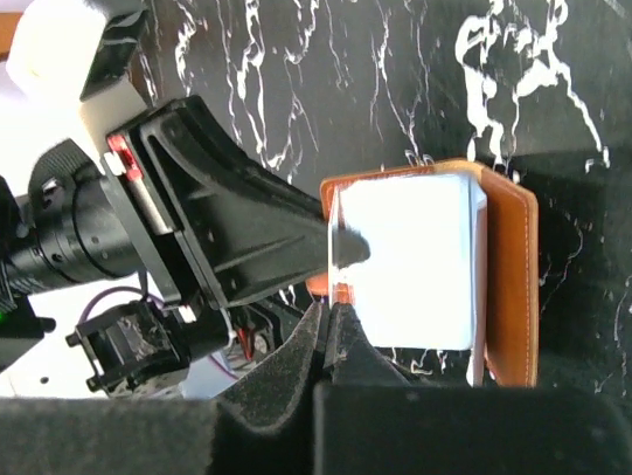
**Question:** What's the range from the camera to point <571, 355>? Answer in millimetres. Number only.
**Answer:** 234

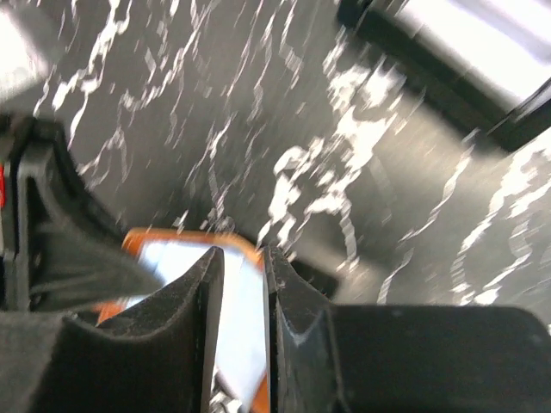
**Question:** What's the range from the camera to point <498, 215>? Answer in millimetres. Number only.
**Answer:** 225

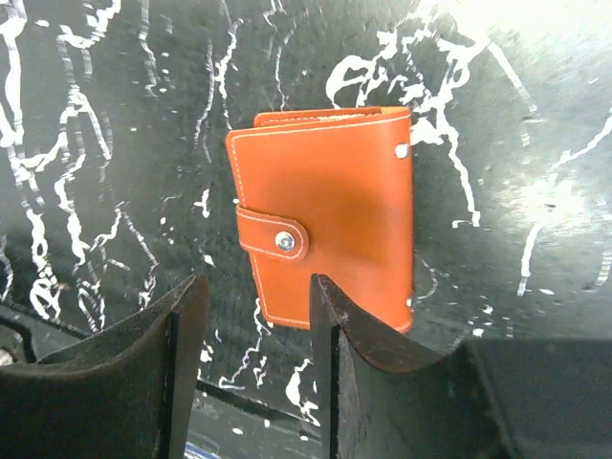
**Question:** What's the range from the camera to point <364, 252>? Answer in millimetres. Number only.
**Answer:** 189

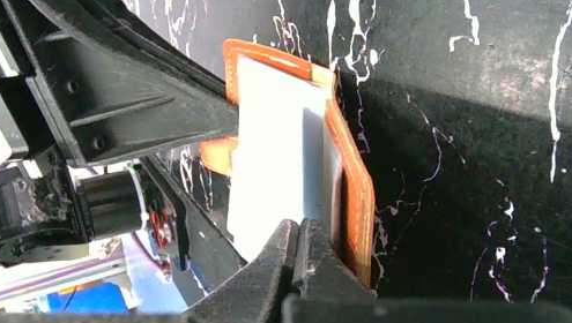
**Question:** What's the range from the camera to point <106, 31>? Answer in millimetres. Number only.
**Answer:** 228

